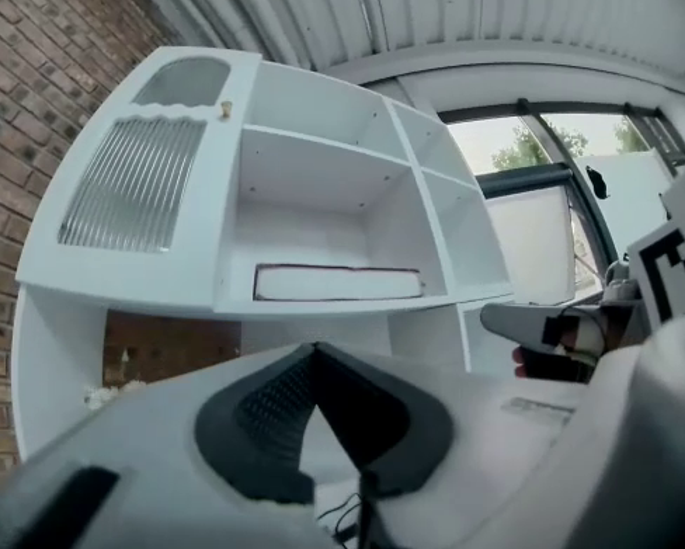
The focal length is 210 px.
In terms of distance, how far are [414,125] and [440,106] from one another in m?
1.013

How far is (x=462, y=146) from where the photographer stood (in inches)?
50.36

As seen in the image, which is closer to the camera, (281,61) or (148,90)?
(148,90)

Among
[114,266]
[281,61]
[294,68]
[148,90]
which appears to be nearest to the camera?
[114,266]

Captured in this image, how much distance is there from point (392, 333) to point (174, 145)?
625 millimetres

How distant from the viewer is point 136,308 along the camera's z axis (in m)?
0.178

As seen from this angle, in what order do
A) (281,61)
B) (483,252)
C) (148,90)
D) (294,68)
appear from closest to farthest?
(148,90) < (294,68) < (483,252) < (281,61)

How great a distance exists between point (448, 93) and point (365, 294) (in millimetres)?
1684

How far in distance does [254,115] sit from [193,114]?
357 mm

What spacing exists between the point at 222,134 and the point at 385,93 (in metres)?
1.353

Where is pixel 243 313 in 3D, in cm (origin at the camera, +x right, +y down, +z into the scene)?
(-11.6, 5.0, 23.7)

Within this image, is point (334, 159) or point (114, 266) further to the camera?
point (334, 159)

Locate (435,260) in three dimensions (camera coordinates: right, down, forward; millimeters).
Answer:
(189, -25, 421)

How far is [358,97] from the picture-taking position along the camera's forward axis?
531 millimetres

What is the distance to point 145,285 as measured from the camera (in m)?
0.175

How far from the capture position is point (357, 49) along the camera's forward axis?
100.3cm

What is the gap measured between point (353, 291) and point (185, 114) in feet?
1.342

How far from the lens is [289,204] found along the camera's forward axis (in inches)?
21.87

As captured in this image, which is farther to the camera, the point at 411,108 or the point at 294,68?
the point at 411,108

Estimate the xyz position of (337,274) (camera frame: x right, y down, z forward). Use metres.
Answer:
(-0.007, 0.000, 0.310)

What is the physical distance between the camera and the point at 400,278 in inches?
14.06

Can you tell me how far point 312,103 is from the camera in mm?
522

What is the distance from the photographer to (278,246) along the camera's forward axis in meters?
0.522
